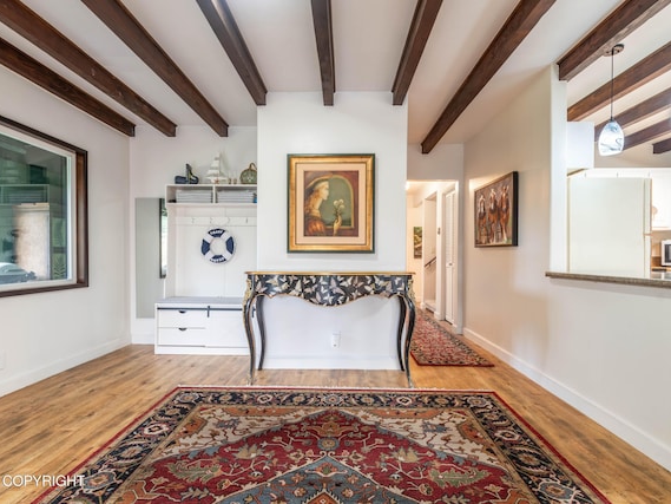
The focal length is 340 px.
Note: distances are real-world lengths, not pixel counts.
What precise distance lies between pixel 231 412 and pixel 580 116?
4.27 metres

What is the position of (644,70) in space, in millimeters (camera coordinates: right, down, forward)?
(2385, -1403, 2660)

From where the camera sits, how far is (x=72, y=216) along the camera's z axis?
332 centimetres

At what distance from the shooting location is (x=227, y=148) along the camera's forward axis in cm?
407

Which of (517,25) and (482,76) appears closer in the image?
(517,25)

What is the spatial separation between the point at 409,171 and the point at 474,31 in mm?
2409

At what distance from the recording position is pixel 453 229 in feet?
16.1

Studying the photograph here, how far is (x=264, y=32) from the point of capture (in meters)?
2.33

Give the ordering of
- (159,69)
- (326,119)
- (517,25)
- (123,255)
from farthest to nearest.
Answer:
(123,255) → (326,119) → (159,69) → (517,25)

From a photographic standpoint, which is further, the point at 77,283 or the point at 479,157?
the point at 479,157

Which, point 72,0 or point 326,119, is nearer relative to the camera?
point 72,0

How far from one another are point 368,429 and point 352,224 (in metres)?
1.72

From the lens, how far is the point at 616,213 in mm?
2737

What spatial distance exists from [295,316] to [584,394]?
229 cm

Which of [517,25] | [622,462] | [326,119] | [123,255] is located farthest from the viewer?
[123,255]

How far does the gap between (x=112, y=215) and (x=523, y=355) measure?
4.44 metres

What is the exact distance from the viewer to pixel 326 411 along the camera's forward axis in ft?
7.56

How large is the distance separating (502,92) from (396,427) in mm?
2976

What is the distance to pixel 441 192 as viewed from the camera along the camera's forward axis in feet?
18.4

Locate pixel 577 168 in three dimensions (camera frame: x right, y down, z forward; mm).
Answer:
(1947, -675, 2772)

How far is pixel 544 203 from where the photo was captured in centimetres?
282

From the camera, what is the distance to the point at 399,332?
316 centimetres

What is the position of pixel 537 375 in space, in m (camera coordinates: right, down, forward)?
(1.69, 1.04, 2.88)
